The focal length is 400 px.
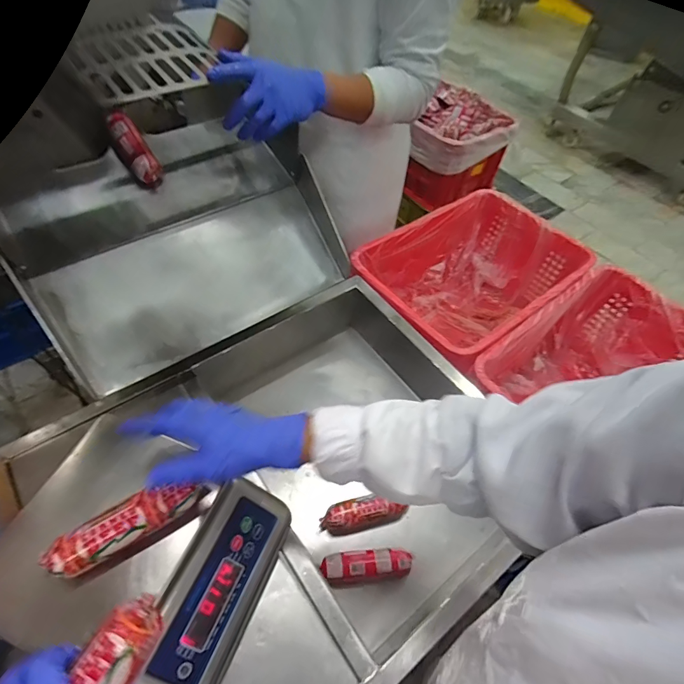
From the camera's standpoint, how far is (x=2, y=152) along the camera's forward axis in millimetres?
589

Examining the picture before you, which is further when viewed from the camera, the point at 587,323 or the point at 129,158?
the point at 587,323

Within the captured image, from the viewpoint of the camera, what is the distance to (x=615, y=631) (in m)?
0.200

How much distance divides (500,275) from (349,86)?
0.677m

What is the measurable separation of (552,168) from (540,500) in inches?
104.53

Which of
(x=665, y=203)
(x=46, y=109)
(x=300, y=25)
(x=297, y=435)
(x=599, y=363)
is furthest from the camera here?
(x=665, y=203)

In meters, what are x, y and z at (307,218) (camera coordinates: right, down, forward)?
(-0.063, -0.224, 0.721)

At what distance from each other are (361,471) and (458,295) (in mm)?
830

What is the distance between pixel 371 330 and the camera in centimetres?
87.4

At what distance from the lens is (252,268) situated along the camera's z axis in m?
0.677

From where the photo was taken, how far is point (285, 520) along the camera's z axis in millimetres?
523

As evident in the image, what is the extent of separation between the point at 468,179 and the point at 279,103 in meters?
0.937

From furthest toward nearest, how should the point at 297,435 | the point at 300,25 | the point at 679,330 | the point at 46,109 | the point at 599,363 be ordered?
1. the point at 599,363
2. the point at 679,330
3. the point at 300,25
4. the point at 46,109
5. the point at 297,435

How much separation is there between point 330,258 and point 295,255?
67mm

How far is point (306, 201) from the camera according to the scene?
28.15 inches

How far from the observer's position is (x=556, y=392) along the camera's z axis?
12.78 inches

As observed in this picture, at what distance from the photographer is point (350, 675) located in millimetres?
460

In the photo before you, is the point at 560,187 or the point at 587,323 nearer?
the point at 587,323

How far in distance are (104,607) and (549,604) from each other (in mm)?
393

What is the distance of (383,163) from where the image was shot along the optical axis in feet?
2.730

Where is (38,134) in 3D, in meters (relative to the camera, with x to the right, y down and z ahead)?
(-0.441, -0.301, 0.578)

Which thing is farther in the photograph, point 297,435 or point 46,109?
point 46,109

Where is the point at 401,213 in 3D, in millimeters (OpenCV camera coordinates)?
(218, -473, 1463)
